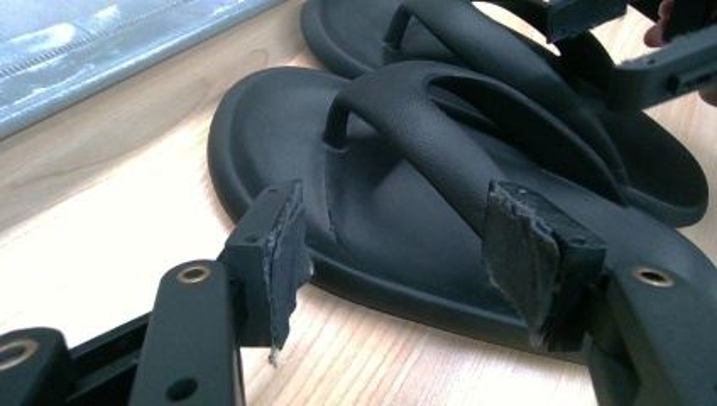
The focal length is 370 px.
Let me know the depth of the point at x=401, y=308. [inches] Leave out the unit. 6.2
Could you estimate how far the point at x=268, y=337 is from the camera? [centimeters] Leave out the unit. 7.5
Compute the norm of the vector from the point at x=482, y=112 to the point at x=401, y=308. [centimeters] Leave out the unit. 10.8
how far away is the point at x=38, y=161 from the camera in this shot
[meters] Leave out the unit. 0.156
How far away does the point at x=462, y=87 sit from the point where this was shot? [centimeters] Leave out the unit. 17.2
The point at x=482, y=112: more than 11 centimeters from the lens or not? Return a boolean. true
